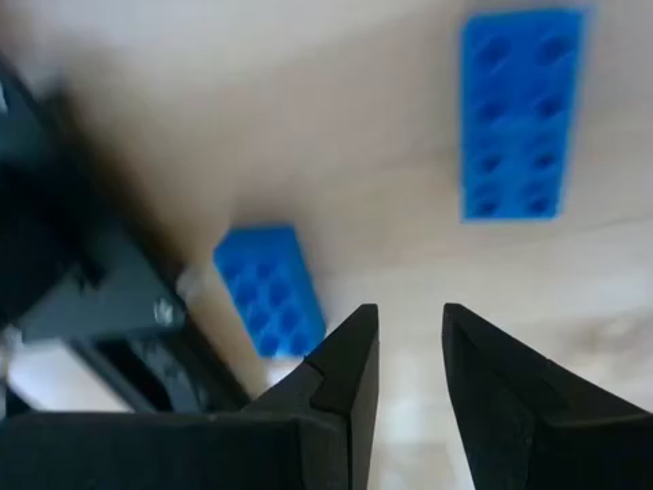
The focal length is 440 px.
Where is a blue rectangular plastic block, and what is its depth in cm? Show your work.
Position in the image: (524, 45)
Edges: (461, 115), (572, 115)
Size in the image = 572 - 461 = 111 px
True size: about 3.2 cm
Distance from the camera = focal length * true size / size in the image = 440 * 3.2 / 111 = 12.7 cm
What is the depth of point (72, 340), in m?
0.24
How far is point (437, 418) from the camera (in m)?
0.28
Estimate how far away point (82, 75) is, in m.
0.18
